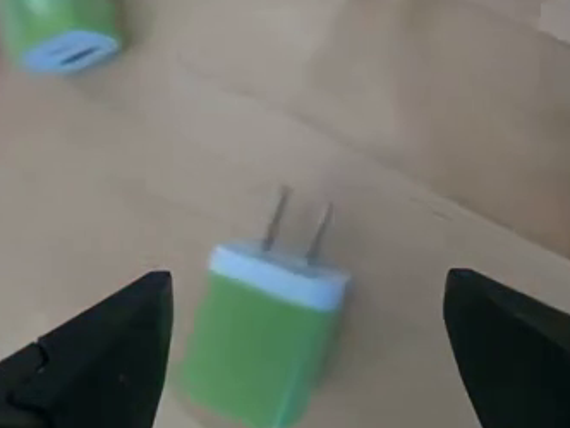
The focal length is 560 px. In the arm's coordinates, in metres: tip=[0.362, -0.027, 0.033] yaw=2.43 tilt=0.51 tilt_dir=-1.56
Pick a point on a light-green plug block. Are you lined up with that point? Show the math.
Light-green plug block: pixel (265, 330)
Going straight down, the gripper lands at: (361, 272)
Gap right in the image ≈ -0.017 m
Gap up in the image ≈ -0.012 m
Image right, in the arm's axes = (cos(yaw), sin(yaw)) = (cos(2.43), sin(2.43)) = (-0.757, 0.653)
Image up, in the arm's axes = (-sin(yaw), cos(yaw)) = (-0.653, -0.757)
Move = gap right * image right + gap up * image up = -0.017 * (-0.757, 0.653) + (-0.012) * (-0.653, -0.757) = (0.021, -0.002) m
Goal = tip + move = (0.362, -0.027) + (0.021, -0.002) = (0.383, -0.029) m
Length of the move = sqrt(0.021^2 + (-0.002)^2) = 0.021 m
Lined up (within 0.02 m)? 0.021 >= 0.02, so no
